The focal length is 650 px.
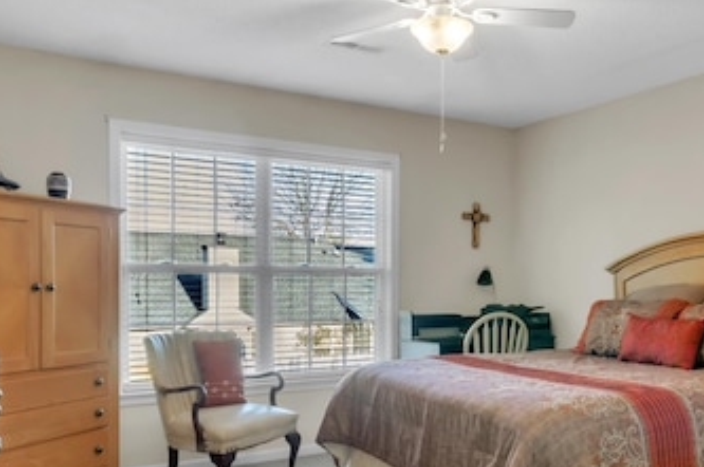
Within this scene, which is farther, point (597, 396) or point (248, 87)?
point (248, 87)

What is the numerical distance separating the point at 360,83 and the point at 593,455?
9.94 feet

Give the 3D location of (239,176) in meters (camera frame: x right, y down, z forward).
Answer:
(-0.73, -0.37, 4.63)

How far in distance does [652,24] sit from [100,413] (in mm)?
3531

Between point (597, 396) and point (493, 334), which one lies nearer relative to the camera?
point (597, 396)

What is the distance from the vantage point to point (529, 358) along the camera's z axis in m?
3.54

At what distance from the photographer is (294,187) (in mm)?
4791

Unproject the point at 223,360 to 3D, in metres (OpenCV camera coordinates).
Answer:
(-0.76, 0.78, 4.02)

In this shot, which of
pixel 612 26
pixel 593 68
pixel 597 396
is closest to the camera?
pixel 597 396

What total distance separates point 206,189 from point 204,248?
0.39 m

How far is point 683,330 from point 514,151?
2759 millimetres

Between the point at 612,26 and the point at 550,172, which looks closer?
the point at 612,26

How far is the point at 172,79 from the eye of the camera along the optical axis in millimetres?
4421

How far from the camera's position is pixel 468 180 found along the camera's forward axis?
17.5ft

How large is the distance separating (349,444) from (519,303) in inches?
104

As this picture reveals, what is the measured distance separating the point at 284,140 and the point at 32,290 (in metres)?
1.91

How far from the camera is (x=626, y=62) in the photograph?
3.82 m

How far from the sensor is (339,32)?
3.62m

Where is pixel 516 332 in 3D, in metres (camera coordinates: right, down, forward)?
(1.29, 0.77, 4.90)

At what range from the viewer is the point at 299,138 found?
15.5 ft

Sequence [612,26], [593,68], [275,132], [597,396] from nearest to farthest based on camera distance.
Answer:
[597,396], [612,26], [593,68], [275,132]

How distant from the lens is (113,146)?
423cm

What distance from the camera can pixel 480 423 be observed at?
7.70 ft
